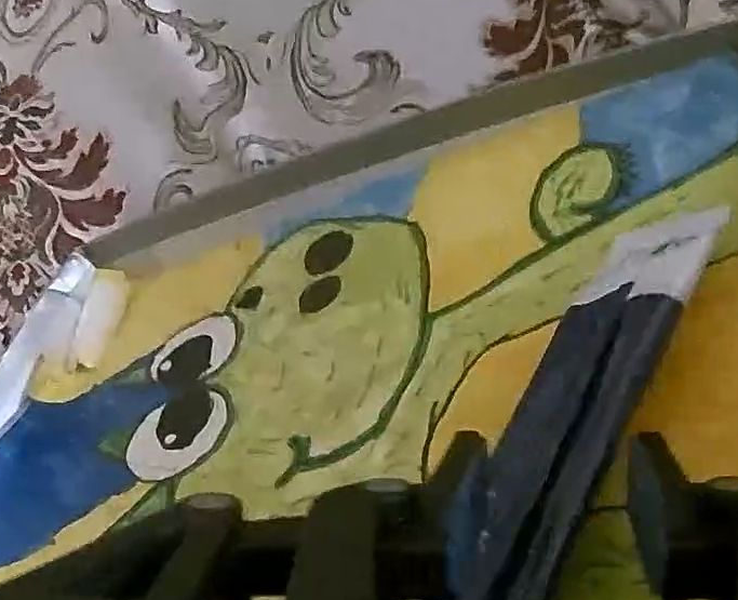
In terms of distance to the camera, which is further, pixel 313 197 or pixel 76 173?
pixel 76 173

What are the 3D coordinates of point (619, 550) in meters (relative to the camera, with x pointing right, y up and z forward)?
(0.055, -0.058, 0.171)

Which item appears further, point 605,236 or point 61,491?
point 61,491

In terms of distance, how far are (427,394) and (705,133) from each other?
13.0cm

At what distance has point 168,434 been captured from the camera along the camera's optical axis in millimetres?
311

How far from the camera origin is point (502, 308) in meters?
0.258

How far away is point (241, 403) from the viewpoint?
0.299 m

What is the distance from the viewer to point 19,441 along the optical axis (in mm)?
352

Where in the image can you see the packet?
[601,372]

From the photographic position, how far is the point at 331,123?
1.334ft

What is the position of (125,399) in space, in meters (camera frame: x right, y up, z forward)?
(-0.111, -0.044, 0.348)

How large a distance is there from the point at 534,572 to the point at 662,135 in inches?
7.09

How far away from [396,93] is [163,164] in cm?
14.0

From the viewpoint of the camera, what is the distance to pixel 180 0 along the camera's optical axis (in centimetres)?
47.9

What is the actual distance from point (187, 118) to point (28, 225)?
4.69 inches

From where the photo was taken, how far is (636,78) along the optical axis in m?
0.279

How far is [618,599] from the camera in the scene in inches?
6.37

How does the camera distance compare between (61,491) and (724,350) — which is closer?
(724,350)
